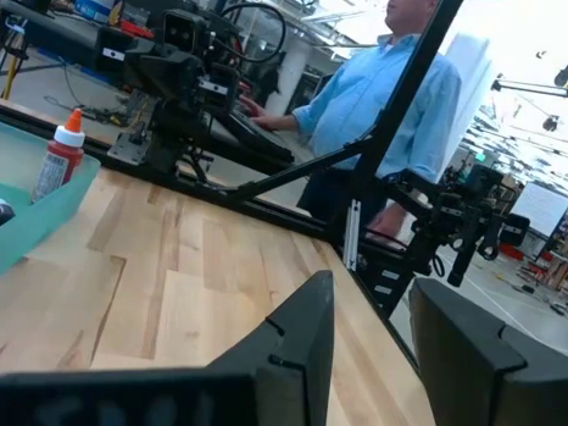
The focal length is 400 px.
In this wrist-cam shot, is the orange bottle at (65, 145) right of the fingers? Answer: no
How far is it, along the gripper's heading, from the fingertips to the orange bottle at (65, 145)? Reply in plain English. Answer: Along where the gripper points, the separation between its tips and the orange bottle at (65, 145) is 12.4 in.
